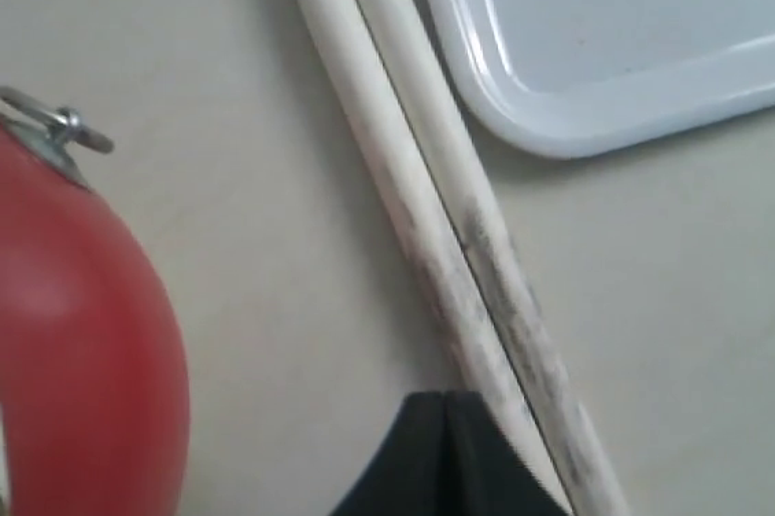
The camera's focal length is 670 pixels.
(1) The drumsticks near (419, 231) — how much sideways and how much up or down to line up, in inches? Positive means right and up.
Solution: [-0.2, +0.7]
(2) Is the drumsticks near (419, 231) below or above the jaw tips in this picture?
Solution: above
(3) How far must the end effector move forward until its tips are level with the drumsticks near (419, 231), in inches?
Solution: 2.5
